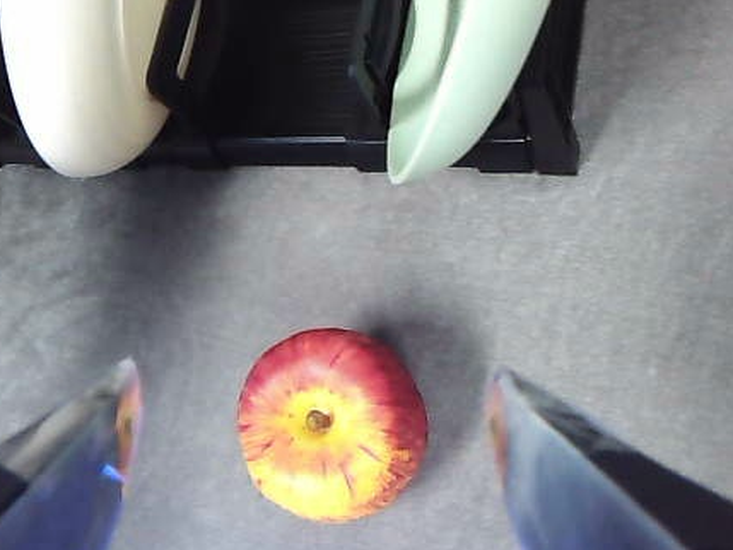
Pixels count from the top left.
1. distance camera the apple at 330,424
[A] 56.7 cm
[B] 27.7 cm
[C] 115.7 cm
[B]
2. Work out how far the spot at pixel 349,169 is from the camera's viewpoint.
[A] 25.4 cm
[B] 55.0 cm
[C] 37.4 cm
[C]
3. Camera distance of the spot at pixel 287,123?
[A] 72.3 cm
[B] 38.9 cm
[B]
